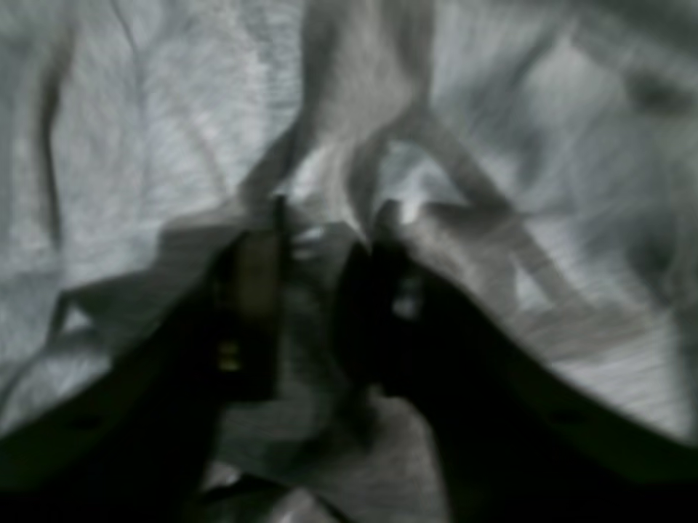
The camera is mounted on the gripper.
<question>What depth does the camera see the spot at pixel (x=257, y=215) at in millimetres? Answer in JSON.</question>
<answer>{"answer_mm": 107}</answer>
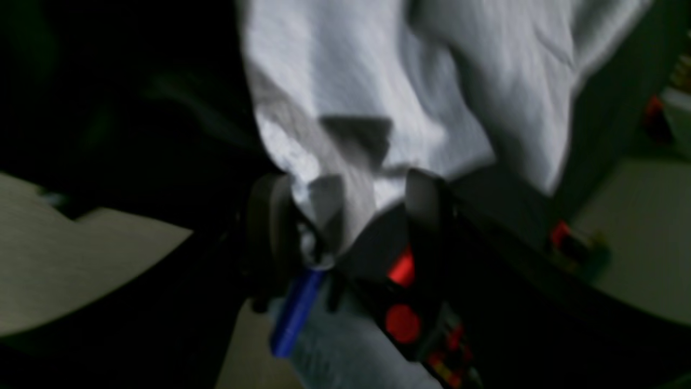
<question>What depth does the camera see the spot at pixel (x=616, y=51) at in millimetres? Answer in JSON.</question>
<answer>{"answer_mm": 249}</answer>
